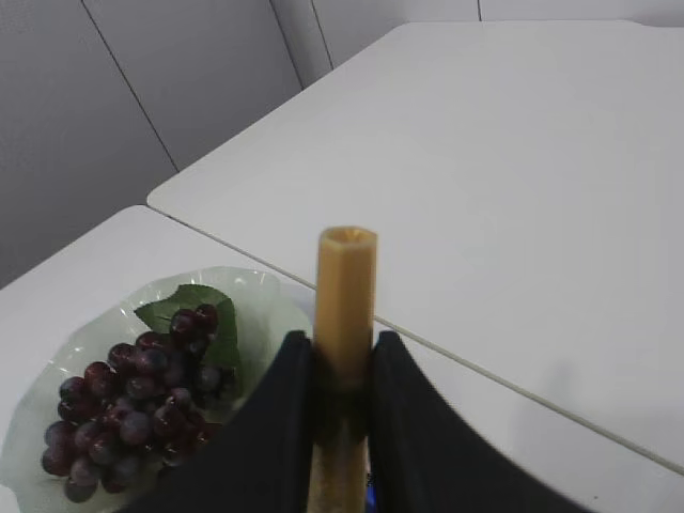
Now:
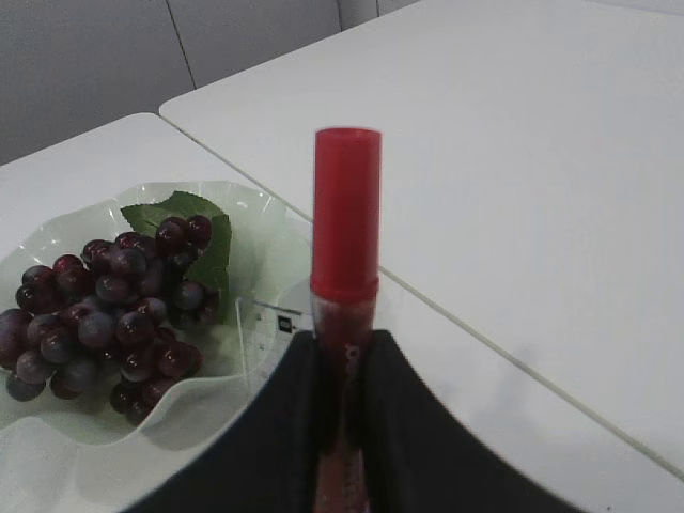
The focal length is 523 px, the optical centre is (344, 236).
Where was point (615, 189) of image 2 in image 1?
[565, 205]
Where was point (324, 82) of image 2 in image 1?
[293, 147]
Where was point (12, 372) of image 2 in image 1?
[67, 478]
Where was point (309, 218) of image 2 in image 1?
[304, 283]
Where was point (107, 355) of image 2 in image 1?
[148, 447]
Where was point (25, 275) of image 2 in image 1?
[61, 388]
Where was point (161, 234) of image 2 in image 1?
[175, 328]
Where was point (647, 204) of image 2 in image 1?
[595, 215]
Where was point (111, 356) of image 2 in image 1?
[152, 448]
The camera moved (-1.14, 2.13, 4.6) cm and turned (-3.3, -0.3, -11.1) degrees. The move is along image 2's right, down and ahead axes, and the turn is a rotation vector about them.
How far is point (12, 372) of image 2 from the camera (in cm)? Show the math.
Same point in image 1: (67, 478)
Lens distortion: small
Corrected for the turn = (67, 478) rotated by (3.3, 0.3, 11.1) degrees = (39, 386)
Disparity in x = 39 - 12 = 27 px
Pixels from centre = 39 - 344 = -305 px
Depth = (focal length * move right - pixels from centre * move ahead) / disparity = (523 * (-1.14) - (-305) * 4.6) / 27 = (-596.22 - (-1403)) / 27 = 806.78 / 27 = 29.9 cm
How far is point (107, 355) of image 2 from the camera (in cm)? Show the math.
Same point in image 1: (148, 447)
Lens distortion: small
Corrected for the turn = (148, 447) rotated by (3.3, 0.3, 11.1) degrees = (122, 372)
Disparity in y = 372 - 355 = 17 px
Pixels from centre = 372 - 236 = 136 px
Depth = (focal length * move down - pixels from centre * move ahead) / disparity = (523 * 2.13 - 136 * 4.6) / 17 = (1113.99 - 625.6) / 17 = 488.39 / 17 = 28.7 cm
